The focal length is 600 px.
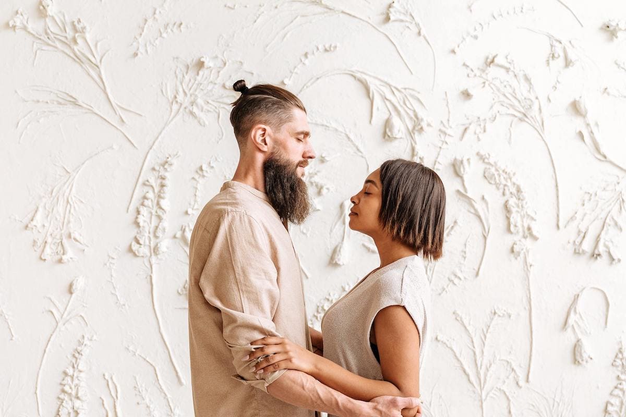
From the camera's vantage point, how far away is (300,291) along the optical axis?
1.56 metres

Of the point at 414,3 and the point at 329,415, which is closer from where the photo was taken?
the point at 329,415

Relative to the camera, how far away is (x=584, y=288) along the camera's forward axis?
2.44 metres

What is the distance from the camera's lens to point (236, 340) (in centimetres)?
133

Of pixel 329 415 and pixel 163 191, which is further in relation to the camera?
pixel 163 191

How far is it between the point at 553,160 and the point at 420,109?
1.96 ft

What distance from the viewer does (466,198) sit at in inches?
96.7

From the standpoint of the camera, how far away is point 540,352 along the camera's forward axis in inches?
95.7

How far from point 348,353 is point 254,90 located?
2.41 ft

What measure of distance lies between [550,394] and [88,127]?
7.18 feet

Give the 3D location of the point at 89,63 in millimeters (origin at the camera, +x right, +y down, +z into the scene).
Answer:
(-930, -604, 2486)

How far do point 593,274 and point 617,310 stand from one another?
0.18 m

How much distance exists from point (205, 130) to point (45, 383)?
1.22 m

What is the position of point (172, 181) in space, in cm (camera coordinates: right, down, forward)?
(-58, -11, 246)

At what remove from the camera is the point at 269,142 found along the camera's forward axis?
5.18 ft

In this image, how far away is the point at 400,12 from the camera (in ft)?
8.18

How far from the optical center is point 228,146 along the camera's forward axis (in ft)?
8.08

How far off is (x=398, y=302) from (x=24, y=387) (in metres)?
1.80

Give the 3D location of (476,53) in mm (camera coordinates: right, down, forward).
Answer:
(683, -646, 2496)

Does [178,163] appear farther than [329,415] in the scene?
Yes

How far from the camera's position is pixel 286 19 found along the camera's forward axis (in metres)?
2.49
